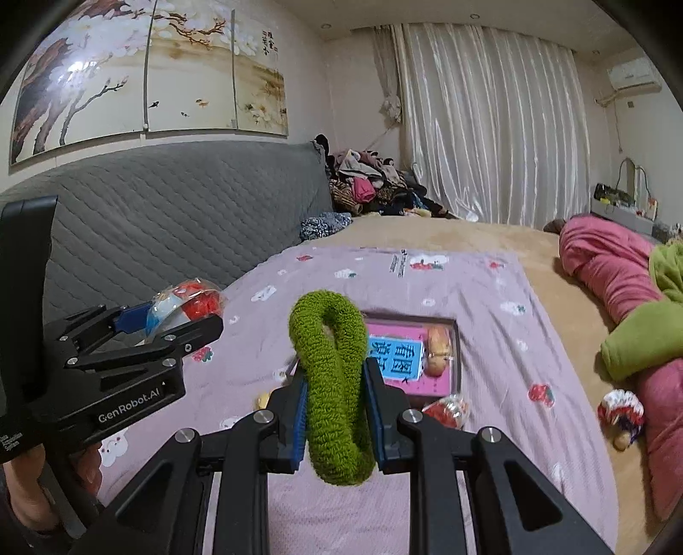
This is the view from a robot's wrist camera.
- From the camera's viewpoint, is the point at (558, 326) closer in than the point at (251, 190)?
- yes
- From the camera's viewpoint, is the point at (552, 301) closer in than the wrapped bread roll located at (439, 346)?
- no
- From the camera's viewpoint, is the blue card located at (396, 356) closer in than the point at (491, 230)?
- yes
- From the camera's viewpoint, is the point at (163, 309) closer in than the point at (384, 514)?
- yes
- From the camera, how far is the point at (148, 311), in inches?
- 6.1 inches
